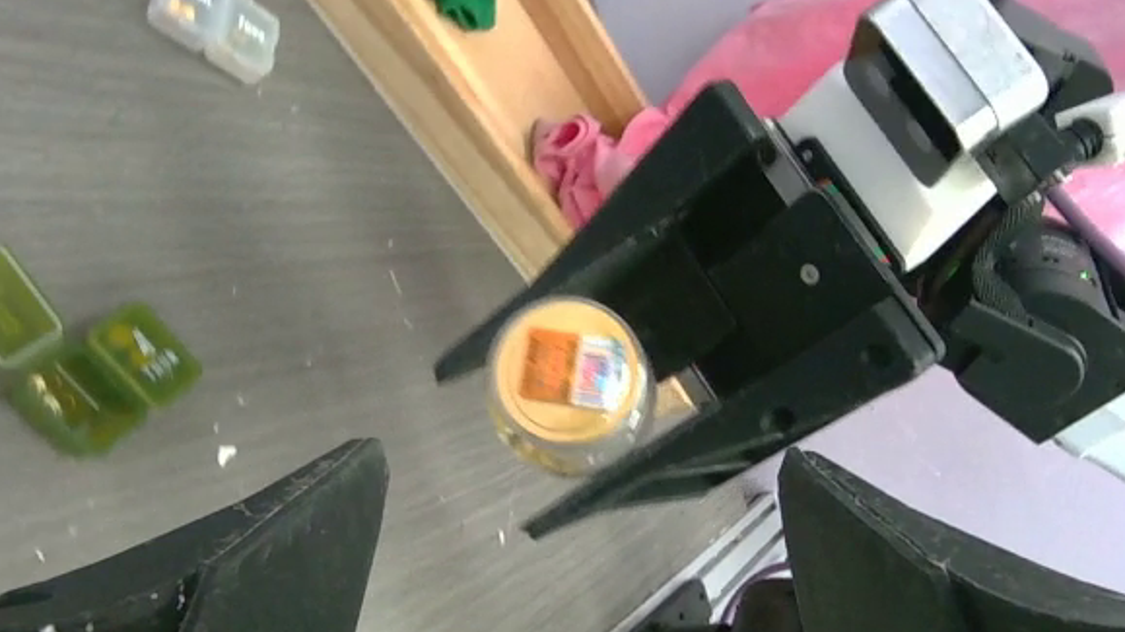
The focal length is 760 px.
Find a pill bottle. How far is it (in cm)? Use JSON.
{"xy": [572, 386], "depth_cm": 19.2}
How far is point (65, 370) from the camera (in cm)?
28.8
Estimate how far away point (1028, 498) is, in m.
0.699
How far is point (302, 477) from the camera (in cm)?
12.0
